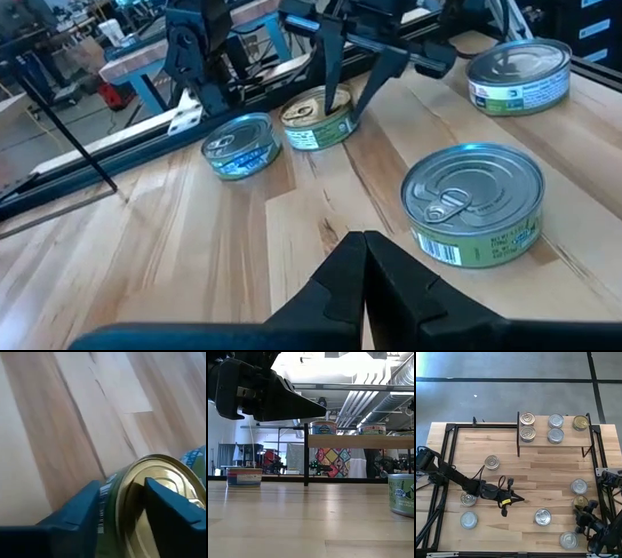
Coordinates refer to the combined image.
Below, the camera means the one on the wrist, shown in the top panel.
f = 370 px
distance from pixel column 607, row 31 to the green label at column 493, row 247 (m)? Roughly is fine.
Around 0.55 metres.
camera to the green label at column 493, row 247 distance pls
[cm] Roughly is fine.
Around 20 centimetres.
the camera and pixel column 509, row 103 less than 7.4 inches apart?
No.
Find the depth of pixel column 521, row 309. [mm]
Around 185 millimetres.
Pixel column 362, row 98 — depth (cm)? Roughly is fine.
Around 38 centimetres.
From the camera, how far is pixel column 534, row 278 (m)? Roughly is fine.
Around 0.20 metres.
